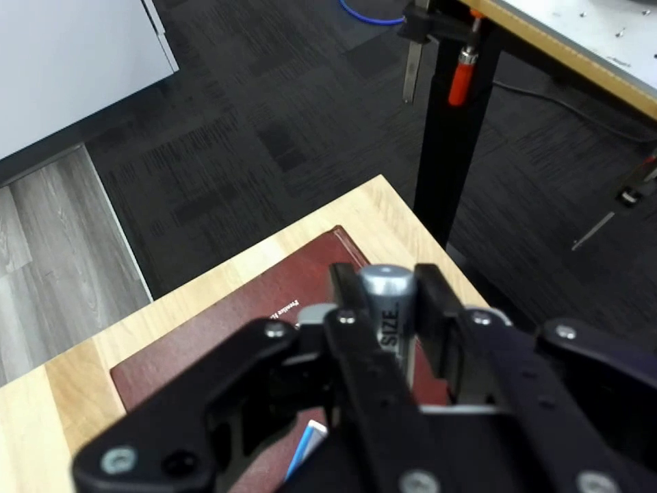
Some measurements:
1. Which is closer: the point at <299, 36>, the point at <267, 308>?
the point at <267, 308>
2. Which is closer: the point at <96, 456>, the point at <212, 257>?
the point at <96, 456>
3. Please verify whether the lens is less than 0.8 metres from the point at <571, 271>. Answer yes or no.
no
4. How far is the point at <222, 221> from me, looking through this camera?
1.4 metres
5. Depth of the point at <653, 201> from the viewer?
1.4 metres
